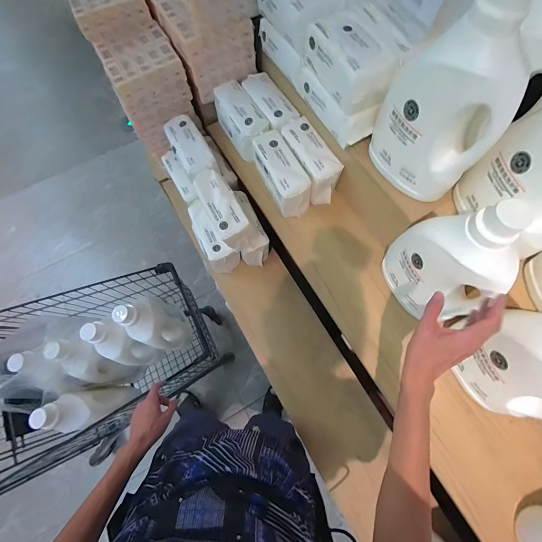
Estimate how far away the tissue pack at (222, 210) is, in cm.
69.7
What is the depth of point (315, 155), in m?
0.67
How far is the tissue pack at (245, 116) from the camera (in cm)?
74.6
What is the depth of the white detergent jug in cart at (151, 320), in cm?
87.1
